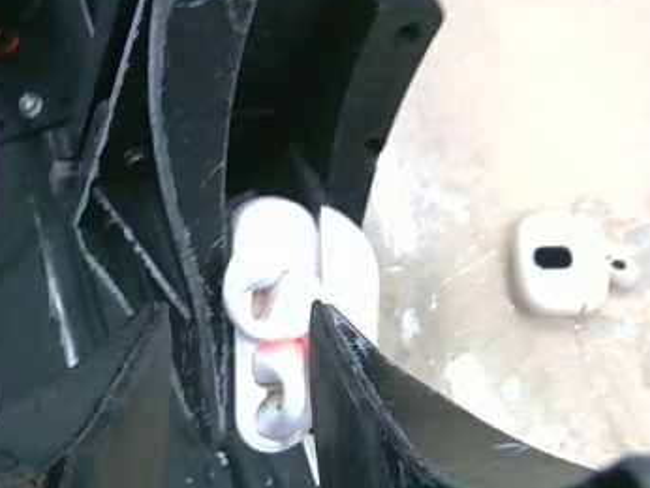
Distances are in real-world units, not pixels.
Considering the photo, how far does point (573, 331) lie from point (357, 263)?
0.25m

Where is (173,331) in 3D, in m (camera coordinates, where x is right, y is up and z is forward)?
(-0.041, -0.023, 0.196)

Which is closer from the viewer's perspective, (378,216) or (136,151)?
(136,151)

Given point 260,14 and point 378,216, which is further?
point 378,216

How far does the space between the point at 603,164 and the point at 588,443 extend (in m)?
0.15

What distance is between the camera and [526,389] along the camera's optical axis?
38.6 centimetres

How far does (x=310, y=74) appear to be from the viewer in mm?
195

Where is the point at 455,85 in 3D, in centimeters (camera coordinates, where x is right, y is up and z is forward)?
(7.4, 9.1, 43.3)

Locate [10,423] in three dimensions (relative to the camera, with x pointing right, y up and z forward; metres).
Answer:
(-0.036, -0.021, 0.082)

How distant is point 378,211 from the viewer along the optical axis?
413 mm

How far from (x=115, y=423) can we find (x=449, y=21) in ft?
1.33

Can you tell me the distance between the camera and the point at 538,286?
380 mm

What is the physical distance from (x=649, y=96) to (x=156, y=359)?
0.39 meters

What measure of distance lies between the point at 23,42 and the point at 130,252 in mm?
290

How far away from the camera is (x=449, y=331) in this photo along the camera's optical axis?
394 millimetres

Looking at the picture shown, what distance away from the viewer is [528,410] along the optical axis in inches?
15.08

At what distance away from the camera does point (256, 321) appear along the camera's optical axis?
17.8 centimetres

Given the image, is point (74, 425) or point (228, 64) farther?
point (228, 64)

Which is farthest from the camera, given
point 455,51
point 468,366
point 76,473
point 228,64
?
point 455,51

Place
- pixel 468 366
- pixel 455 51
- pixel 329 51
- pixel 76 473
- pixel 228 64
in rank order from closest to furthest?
pixel 76 473, pixel 228 64, pixel 329 51, pixel 468 366, pixel 455 51

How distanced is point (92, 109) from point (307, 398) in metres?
0.10

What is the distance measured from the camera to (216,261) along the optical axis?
179mm

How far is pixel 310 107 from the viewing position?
7.75 inches
